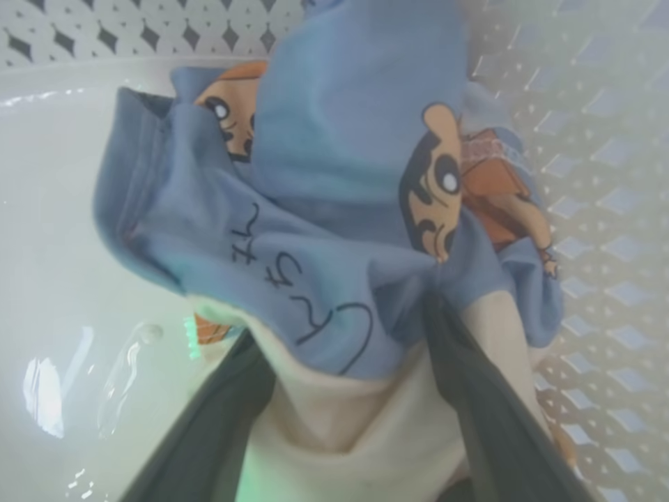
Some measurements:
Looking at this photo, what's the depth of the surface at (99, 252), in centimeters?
Around 12.9 cm
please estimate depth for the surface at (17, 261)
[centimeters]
Around 11.9 cm
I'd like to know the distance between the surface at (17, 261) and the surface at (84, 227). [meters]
Around 0.022 m
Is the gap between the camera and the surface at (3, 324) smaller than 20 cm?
Yes
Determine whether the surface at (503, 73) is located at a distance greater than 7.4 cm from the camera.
Yes
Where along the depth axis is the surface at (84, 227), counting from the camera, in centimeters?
Around 12.7 cm
